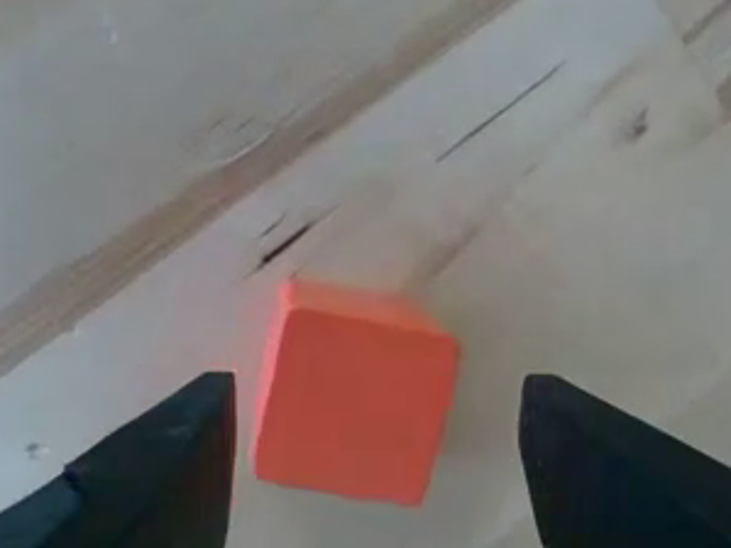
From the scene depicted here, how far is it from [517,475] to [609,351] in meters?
0.03

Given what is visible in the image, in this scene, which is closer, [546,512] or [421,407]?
[546,512]

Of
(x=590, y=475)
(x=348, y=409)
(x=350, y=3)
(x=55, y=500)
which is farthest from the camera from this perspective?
(x=350, y=3)

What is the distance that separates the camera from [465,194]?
6.20 inches

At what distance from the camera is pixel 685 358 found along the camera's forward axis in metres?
0.17

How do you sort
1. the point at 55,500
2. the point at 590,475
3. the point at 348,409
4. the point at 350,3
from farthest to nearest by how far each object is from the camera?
the point at 350,3 > the point at 348,409 > the point at 590,475 > the point at 55,500

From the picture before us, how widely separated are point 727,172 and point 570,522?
3.87 inches

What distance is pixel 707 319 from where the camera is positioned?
0.542 ft

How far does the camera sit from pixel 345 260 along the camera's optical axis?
0.514 feet

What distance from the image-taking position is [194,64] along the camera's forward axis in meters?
0.15

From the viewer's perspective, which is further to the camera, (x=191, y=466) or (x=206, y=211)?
(x=206, y=211)

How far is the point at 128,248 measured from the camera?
15.2 cm

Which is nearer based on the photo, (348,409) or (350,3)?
(348,409)

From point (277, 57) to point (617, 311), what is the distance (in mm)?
84

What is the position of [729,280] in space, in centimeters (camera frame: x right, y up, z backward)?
(7.4, -0.1, -16.5)

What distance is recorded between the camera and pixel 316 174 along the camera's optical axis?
154mm

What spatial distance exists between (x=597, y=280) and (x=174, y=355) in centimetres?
8.6

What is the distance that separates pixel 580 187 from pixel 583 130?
0.01 m

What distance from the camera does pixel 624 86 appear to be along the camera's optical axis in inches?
6.22

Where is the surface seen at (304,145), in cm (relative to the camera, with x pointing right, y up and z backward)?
(-1.2, 2.5, -15.3)

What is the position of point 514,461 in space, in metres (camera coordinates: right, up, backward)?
(0.030, -0.039, -0.165)

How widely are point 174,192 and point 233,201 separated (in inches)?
0.45

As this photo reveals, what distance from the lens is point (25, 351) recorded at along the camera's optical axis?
152 mm
